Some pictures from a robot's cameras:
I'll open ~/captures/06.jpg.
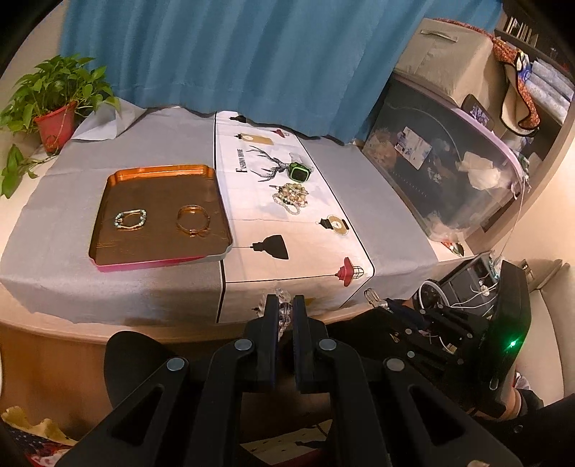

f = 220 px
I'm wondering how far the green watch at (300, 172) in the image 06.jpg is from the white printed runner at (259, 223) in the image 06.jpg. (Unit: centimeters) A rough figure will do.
22 cm
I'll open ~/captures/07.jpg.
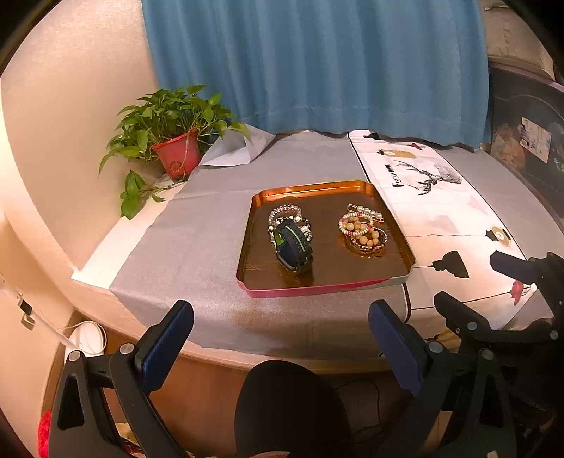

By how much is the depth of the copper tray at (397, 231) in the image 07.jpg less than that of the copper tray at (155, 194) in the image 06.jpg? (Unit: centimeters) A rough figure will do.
7 cm
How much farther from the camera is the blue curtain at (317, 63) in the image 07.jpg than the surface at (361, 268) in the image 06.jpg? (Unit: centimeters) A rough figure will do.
8 cm
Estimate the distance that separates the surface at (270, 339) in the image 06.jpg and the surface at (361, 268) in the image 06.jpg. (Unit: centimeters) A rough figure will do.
41 cm
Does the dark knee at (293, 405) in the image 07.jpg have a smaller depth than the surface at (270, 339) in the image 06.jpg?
No
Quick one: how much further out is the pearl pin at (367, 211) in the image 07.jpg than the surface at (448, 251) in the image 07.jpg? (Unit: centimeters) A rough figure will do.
9 cm
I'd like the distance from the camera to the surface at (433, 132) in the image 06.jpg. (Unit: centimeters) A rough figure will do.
58 cm
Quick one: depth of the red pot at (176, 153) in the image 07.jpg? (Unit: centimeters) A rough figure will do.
54 cm
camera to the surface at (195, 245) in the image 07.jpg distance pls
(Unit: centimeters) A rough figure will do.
38 cm
